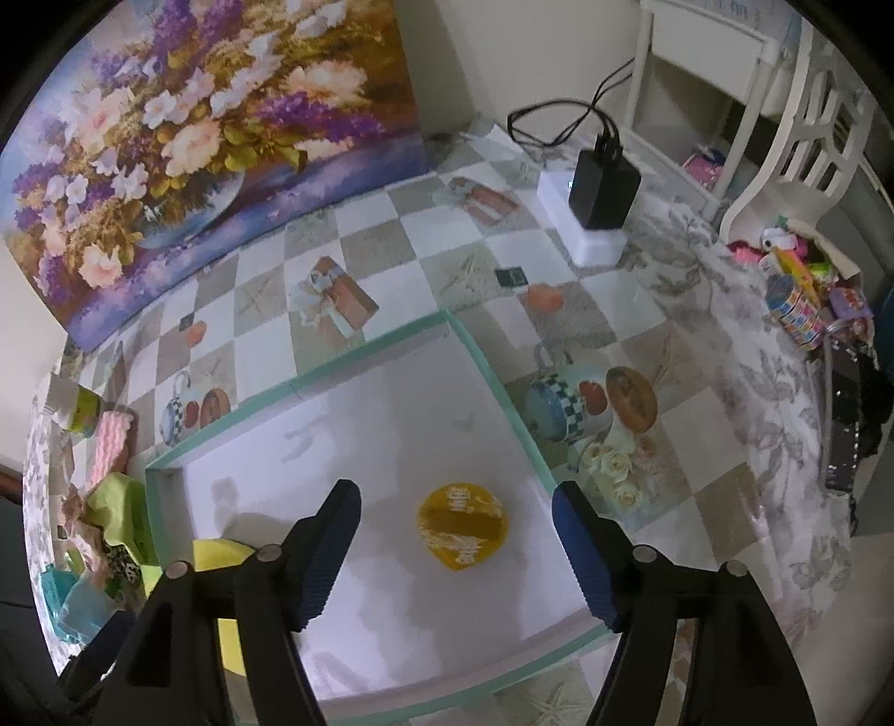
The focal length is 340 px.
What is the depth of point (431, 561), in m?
0.197
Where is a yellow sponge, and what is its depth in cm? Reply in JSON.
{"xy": [209, 553], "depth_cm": 17.2}
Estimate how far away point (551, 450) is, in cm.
21.9
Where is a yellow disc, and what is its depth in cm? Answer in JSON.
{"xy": [461, 520], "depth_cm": 18.8}
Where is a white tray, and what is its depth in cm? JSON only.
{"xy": [411, 414], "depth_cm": 23.3}
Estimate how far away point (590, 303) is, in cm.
26.1
